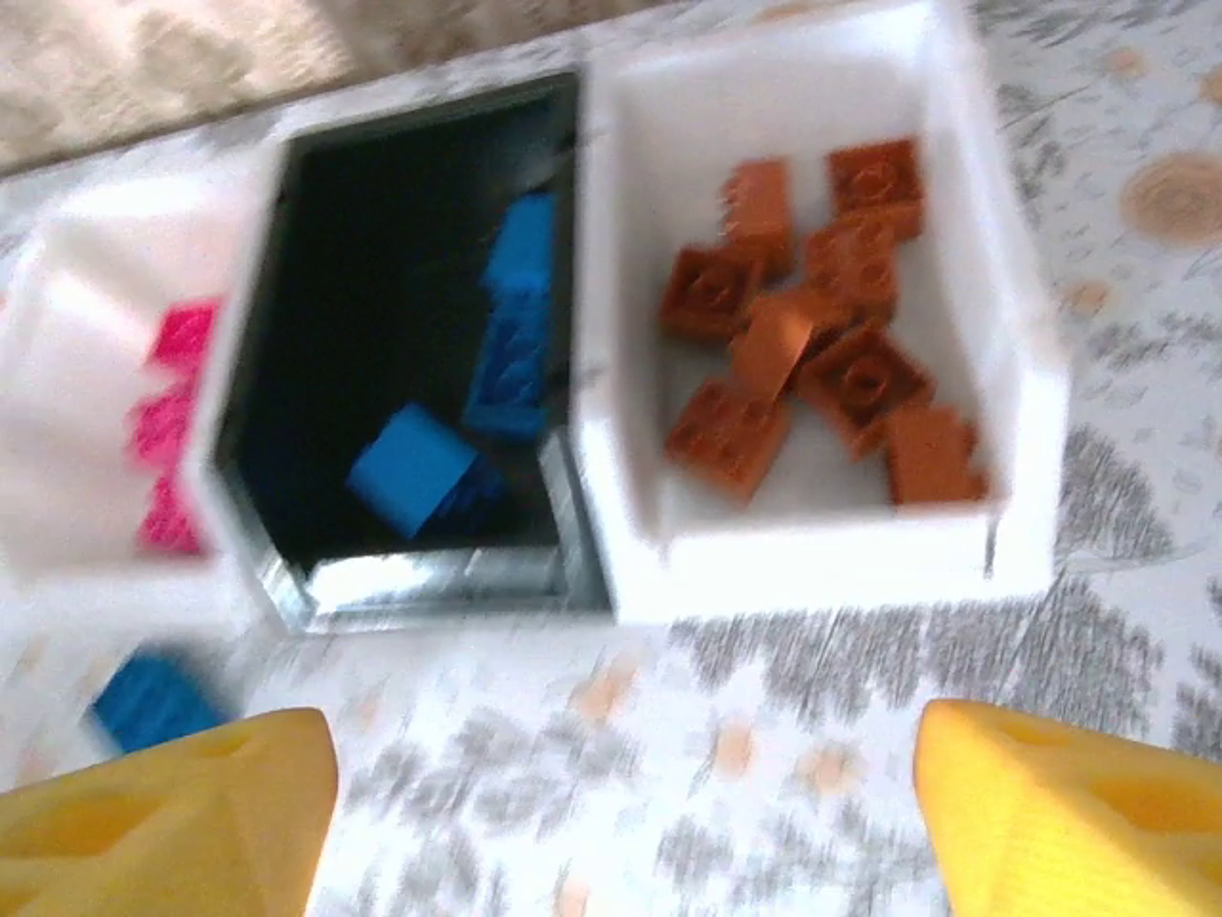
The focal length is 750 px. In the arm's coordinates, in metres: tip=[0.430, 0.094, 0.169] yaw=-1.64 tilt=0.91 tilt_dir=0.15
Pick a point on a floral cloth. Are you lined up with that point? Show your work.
Floral cloth: pixel (690, 768)
Going straight down, the gripper lands at: (760, 780)
Gap right in the picture ≈ -0.021 m
Gap up in the picture ≈ 0.005 m
Picture right, in the arm's axes = (cos(yaw), sin(yaw)) = (cos(-1.64), sin(-1.64)) = (-0.069, -0.998)
Picture up, in the arm's axes = (-sin(yaw), cos(yaw)) = (0.998, -0.069)
Move = gap right × picture right + gap up × picture up = -0.021 × (-0.069, -0.998) + 0.005 × (0.998, -0.069) = (0.006, 0.021) m
Goal = tip + move = (0.430, 0.094) + (0.006, 0.021) = (0.436, 0.115) m
Distance to move = √(0.006² + 0.021²) = 0.022 m
Lined up (within 0.02 m)? 0.022 ≥ 0.02, so no
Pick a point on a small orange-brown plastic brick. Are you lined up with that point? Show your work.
Small orange-brown plastic brick: pixel (728, 438)
Going straight down, the gripper lands at: (760, 780)
Gap right in the picture ≈ 0.003 m
Gap up in the picture ≈ 0.104 m
Picture right, in the arm's axes = (cos(yaw), sin(yaw)) = (cos(-1.64), sin(-1.64)) = (-0.069, -0.998)
Picture up, in the arm's axes = (-sin(yaw), cos(yaw)) = (0.998, -0.069)
Move = gap right × picture right + gap up × picture up = 0.003 × (-0.069, -0.998) + 0.104 × (0.998, -0.069) = (0.104, -0.010) m
Goal = tip + move = (0.430, 0.094) + (0.104, -0.010) = (0.534, 0.084) m
Distance to move = √(0.104² + (-0.010)²) = 0.104 m
Lined up (within 0.02 m)? 0.104 ≥ 0.02, so no
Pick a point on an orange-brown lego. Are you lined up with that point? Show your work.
Orange-brown lego: pixel (715, 281)
Going straight down, the gripper lands at: (760, 780)
Gap right in the picture ≈ 0.003 m
Gap up in the picture ≈ 0.167 m
Picture right, in the arm's axes = (cos(yaw), sin(yaw)) = (cos(-1.64), sin(-1.64)) = (-0.069, -0.998)
Picture up, in the arm's axes = (-sin(yaw), cos(yaw)) = (0.998, -0.069)
Move = gap right × picture right + gap up × picture up = 0.003 × (-0.069, -0.998) + 0.167 × (0.998, -0.069) = (0.166, -0.015) m
Goal = tip + move = (0.430, 0.094) + (0.166, -0.015) = (0.596, 0.079) m
Distance to move = √(0.166² + (-0.015)²) = 0.167 m
Lined up (within 0.02 m)? 0.167 ≥ 0.02, so no
